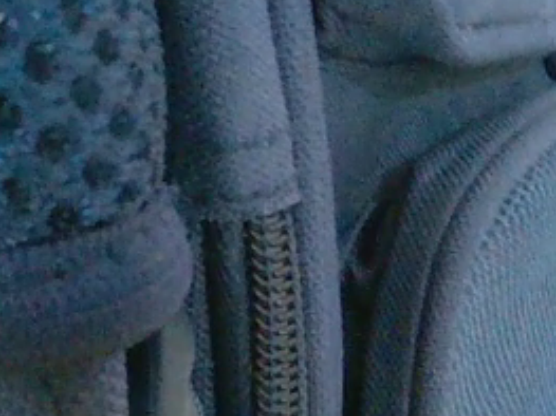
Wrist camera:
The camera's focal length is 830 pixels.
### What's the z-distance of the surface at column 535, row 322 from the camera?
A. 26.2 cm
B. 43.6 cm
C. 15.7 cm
C. 15.7 cm

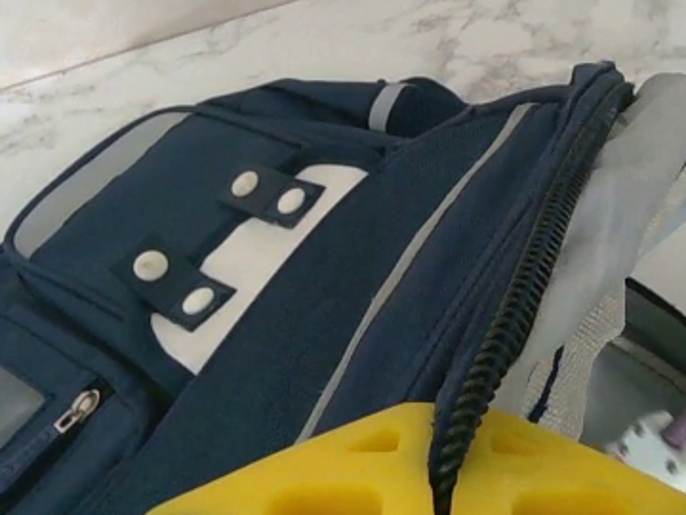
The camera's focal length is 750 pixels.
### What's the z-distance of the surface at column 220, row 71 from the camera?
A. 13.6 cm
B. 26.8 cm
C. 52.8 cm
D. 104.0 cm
C. 52.8 cm

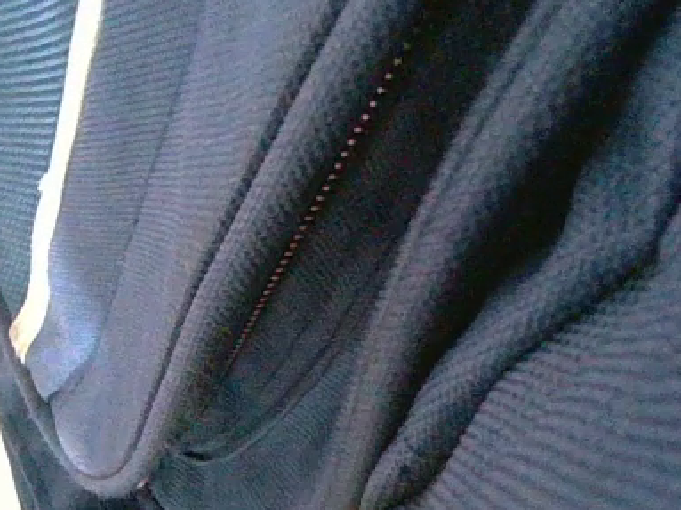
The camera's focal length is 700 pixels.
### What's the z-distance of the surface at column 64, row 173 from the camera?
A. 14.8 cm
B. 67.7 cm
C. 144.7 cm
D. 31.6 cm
A. 14.8 cm

